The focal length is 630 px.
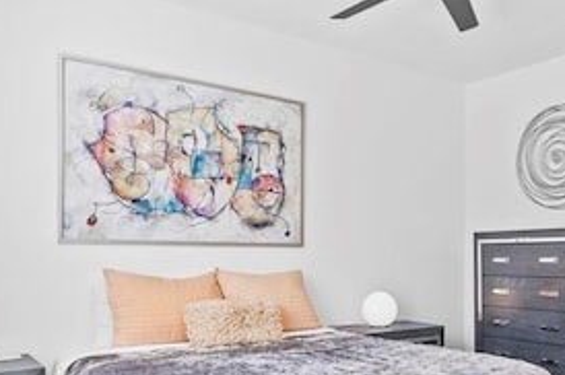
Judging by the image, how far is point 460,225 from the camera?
492 cm

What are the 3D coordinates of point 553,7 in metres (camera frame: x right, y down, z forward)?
(1.54, -1.03, 3.43)

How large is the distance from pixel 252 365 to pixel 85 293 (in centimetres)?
120

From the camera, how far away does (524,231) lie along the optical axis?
12.6 feet

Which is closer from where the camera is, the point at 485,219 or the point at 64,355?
the point at 64,355

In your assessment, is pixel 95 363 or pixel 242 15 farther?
pixel 242 15

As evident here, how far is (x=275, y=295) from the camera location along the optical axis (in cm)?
370

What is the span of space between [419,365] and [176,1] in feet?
8.18

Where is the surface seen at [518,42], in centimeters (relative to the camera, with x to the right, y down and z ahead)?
(156, -97, 402)

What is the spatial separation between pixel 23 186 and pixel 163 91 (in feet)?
2.86

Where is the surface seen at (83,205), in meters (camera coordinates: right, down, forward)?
(-0.98, 0.10, 3.52)

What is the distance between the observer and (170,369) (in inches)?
104

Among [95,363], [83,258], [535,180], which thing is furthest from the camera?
[535,180]

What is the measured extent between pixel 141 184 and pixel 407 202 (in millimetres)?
1945

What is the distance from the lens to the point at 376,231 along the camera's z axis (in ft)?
14.6

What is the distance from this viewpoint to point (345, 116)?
441 cm

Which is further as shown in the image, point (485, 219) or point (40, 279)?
point (485, 219)

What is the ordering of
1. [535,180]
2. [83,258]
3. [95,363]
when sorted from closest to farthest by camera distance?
[95,363] → [83,258] → [535,180]

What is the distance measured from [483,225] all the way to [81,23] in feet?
9.96

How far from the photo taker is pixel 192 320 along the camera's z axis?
10.8 ft

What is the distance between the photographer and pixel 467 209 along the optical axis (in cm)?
492

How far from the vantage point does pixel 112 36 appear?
12.1ft

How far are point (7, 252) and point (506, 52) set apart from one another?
3.23m
